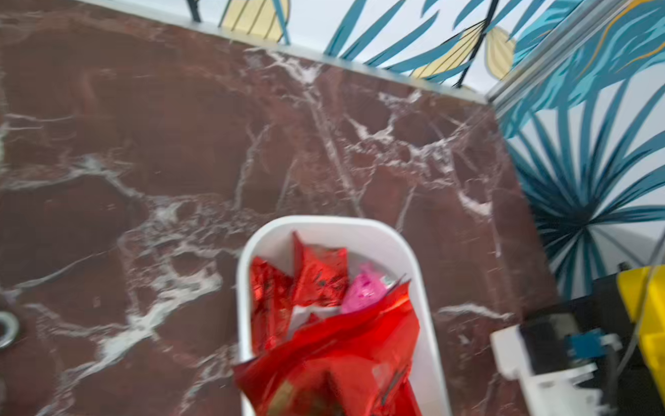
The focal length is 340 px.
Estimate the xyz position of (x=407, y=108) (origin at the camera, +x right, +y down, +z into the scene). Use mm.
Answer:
(114, -136, 510)

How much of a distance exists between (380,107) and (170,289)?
0.345 m

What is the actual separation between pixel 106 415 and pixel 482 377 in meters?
0.362

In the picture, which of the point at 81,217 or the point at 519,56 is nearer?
the point at 81,217

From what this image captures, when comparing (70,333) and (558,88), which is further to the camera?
(558,88)

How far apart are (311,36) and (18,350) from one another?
430mm

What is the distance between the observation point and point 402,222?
1.366 feet

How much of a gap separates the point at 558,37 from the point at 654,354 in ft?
1.536

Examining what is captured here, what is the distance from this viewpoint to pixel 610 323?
333 millimetres

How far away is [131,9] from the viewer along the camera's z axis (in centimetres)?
38.8

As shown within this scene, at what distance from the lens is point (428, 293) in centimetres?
38.8

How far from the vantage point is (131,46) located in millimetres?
363

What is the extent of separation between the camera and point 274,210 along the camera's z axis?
1.151ft

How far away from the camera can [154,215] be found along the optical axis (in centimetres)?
30.3

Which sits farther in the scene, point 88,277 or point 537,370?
point 88,277

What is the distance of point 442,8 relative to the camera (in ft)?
1.589

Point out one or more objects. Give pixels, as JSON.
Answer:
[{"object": "red tea bag", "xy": [324, 382]}]

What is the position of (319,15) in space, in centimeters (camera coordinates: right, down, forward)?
(-1.4, -22.8, 45.7)
